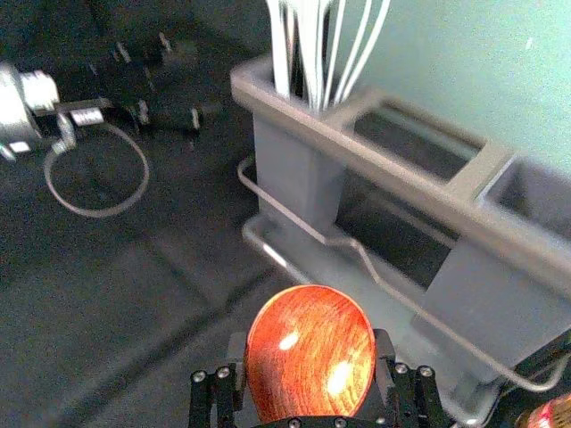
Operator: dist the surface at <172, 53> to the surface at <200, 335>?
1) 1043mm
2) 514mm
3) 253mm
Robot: 3) 253mm
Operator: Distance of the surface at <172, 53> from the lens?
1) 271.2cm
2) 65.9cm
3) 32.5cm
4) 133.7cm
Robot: 3) 32.5cm
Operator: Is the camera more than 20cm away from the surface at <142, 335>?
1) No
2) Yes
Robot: 2) Yes
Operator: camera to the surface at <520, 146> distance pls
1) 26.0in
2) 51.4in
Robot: 1) 26.0in
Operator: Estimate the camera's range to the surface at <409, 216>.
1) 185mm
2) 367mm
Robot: 2) 367mm
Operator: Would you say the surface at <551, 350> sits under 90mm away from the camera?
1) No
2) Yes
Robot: 1) No
